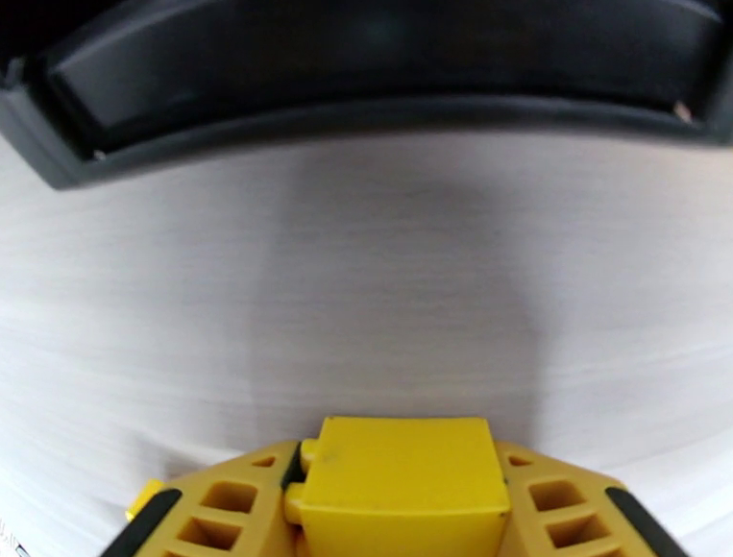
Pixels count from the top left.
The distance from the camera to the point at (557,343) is 82 mm.
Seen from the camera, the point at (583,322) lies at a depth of 80 mm.
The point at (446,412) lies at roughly 87 mm from the camera.
